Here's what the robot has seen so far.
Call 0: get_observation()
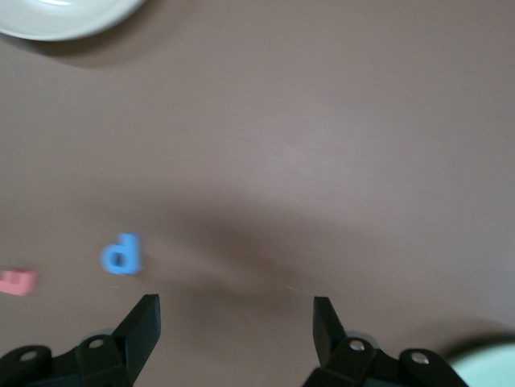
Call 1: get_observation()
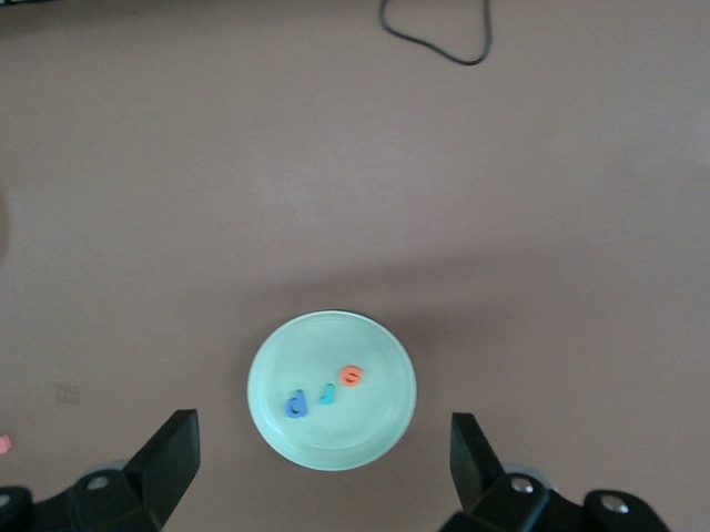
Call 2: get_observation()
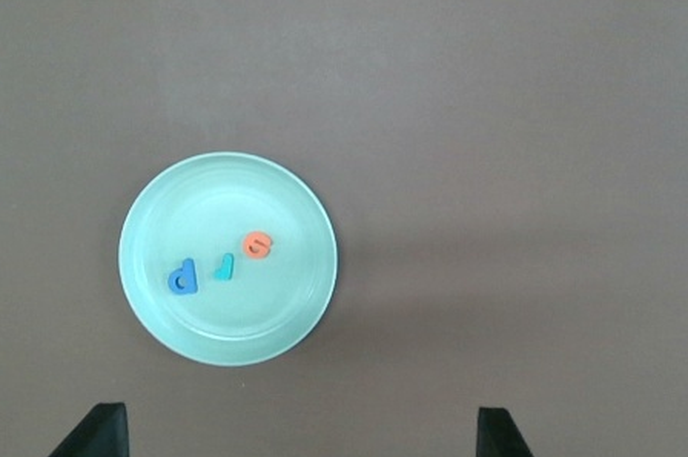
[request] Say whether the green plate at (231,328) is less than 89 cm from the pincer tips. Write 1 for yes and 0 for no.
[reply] 1
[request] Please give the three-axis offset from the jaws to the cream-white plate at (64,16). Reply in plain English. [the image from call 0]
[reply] Using the gripper's own axes, the move from the fingertips to the cream-white plate at (64,16) is 14.6 cm left, 19.2 cm up and 11.0 cm forward.
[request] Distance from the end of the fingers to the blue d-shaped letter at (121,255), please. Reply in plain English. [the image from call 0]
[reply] The distance separating the blue d-shaped letter at (121,255) from the fingertips is 14.0 cm.
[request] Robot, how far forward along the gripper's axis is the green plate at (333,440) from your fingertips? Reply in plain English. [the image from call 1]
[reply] The axial distance from the jaws to the green plate at (333,440) is 35.1 cm.
